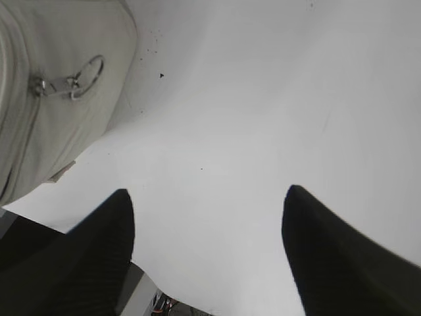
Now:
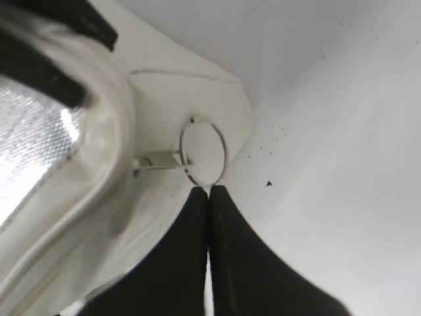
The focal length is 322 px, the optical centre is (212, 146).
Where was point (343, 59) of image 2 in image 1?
out of view
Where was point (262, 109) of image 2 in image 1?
[139, 19]
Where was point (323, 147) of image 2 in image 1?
[190, 37]
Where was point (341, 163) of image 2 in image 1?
[203, 46]
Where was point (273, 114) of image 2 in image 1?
[148, 21]
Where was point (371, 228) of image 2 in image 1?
[232, 85]
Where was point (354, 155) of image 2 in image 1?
[210, 37]
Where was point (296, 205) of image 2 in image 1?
[184, 85]
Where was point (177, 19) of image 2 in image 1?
out of view
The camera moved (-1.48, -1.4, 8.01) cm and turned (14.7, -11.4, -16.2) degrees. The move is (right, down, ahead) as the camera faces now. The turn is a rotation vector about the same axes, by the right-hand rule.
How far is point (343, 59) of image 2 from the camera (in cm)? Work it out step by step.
In image 1: out of view, so can't triangulate
Depth ≈ 18.1 cm
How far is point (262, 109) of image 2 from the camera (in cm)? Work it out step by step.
In image 1: (139, 19)
Lens distortion: small
With the camera's turn undone = (139, 19) rotated by (-14.7, 11.4, 16.2) degrees = (230, 103)
Shift in x = 230 − 262 = -32 px
Pixels from centre = 230 − 212 = 18 px
Depth = (focal length × move right − pixels from centre × move ahead) ÷ shift = (322 × (-1.48) − 18 × 8.01) ÷ (-32) = (-476.56 − 144.18) ÷ (-32) = -620.74 ÷ (-32) = 19.4 cm
